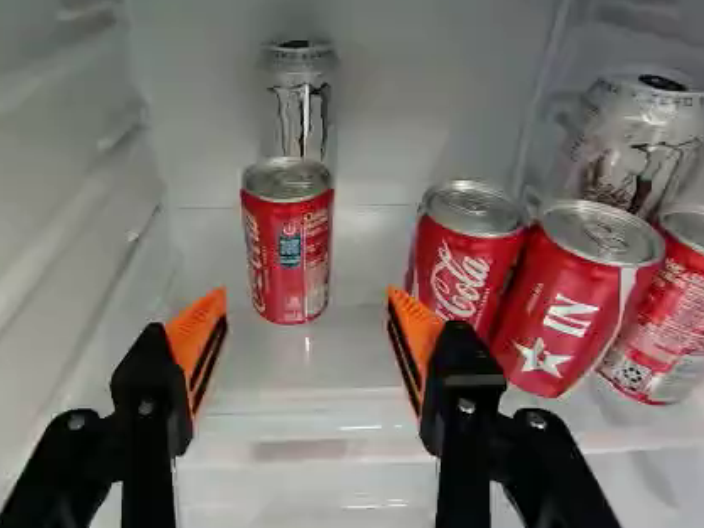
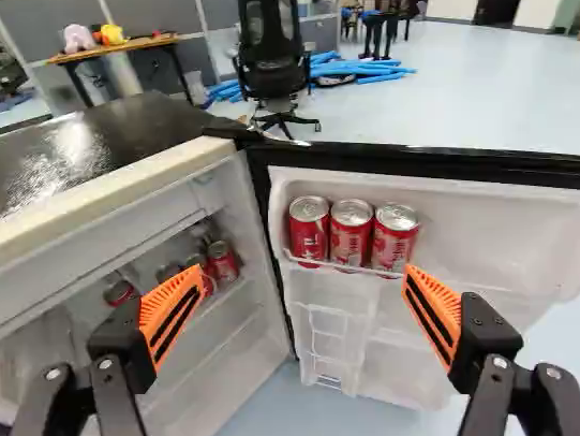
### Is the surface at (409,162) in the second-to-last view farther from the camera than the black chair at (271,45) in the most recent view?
No.

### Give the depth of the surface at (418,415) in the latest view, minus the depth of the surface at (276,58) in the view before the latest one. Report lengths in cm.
44.0 cm.

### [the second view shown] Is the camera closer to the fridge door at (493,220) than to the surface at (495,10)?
Yes.

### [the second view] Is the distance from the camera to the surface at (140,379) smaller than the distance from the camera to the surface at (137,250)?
Yes.

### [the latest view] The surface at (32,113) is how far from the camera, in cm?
336.1 cm.

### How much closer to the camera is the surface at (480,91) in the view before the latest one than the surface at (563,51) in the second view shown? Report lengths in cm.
303.5 cm.

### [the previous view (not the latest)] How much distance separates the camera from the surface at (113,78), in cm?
28.5 cm.

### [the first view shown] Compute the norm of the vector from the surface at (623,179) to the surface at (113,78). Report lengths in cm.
35.3 cm.

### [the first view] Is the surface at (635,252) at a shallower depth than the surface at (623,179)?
Yes.

